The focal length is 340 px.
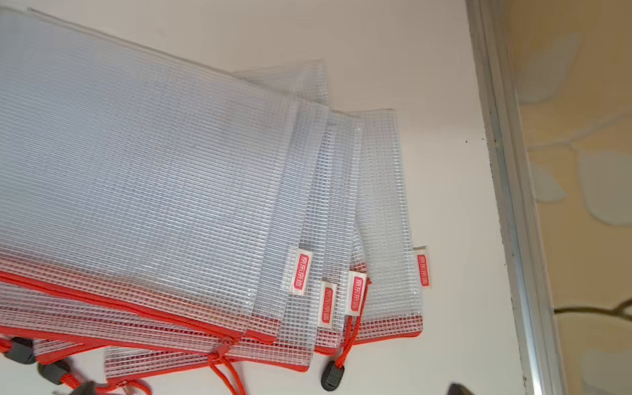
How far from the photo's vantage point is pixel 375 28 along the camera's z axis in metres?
0.33

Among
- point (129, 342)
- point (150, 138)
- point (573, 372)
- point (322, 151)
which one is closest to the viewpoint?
point (129, 342)

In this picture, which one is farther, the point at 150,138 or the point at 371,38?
the point at 371,38

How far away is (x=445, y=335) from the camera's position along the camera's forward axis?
29.7cm

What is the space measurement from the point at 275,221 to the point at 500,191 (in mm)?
220

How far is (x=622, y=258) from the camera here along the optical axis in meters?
0.30

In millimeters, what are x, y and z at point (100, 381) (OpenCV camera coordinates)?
(-153, 122, 212)

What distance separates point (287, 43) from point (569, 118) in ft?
0.85

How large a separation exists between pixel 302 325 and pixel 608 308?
252 mm

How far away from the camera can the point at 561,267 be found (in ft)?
1.13

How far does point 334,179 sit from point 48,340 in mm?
238

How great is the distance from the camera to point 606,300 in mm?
312

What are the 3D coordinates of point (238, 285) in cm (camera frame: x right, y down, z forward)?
(-5.8, 6.1, 23.9)

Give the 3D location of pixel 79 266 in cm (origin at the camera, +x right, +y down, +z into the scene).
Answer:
(-16.4, 4.4, 20.9)

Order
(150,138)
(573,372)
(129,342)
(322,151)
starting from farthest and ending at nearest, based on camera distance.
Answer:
(573,372) > (322,151) > (150,138) > (129,342)

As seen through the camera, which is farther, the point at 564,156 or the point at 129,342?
the point at 564,156

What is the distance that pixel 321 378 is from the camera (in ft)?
0.85

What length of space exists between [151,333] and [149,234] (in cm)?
6.6

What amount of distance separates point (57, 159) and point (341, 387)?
0.884 feet

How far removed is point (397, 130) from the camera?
1.031ft

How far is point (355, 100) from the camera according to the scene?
30.8cm

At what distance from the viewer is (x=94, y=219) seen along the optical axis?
0.22 m

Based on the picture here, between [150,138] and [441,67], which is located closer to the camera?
[150,138]
